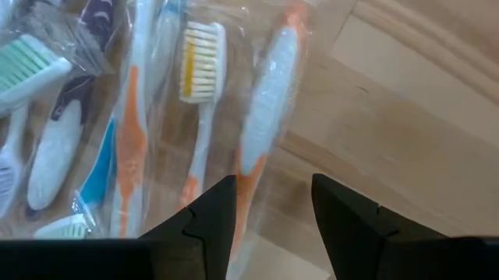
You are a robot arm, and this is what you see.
(1) I need the distance between the fingertips and the wrapped orange-and-white toothbrush located at (261, 128). [cm] Answer in JSON.
Solution: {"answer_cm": 2.5}
